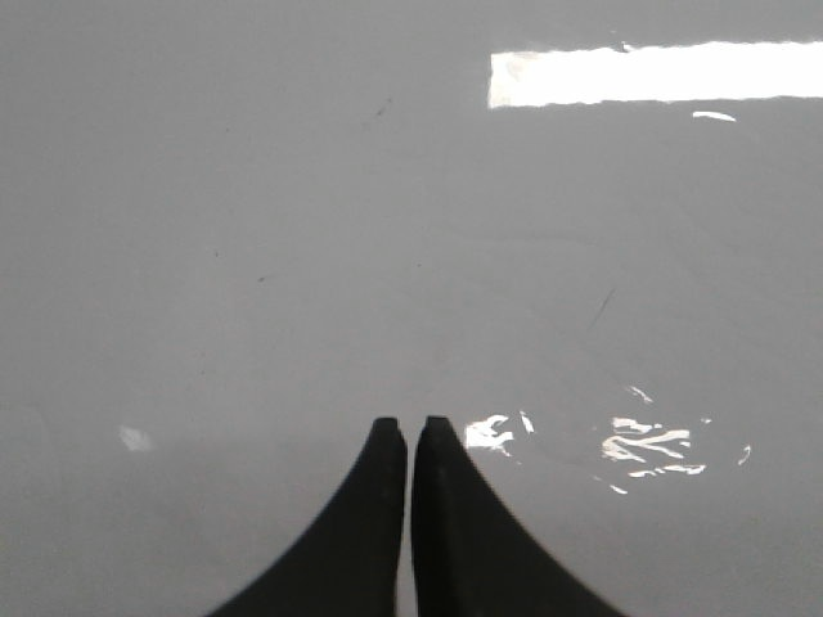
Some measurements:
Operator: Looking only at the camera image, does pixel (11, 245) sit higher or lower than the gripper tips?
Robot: higher
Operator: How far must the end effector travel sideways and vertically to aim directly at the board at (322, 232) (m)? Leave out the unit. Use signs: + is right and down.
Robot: (-0.028, -0.014)
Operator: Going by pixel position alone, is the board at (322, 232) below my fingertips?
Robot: no
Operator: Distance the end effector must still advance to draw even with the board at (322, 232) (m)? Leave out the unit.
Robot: 0.105
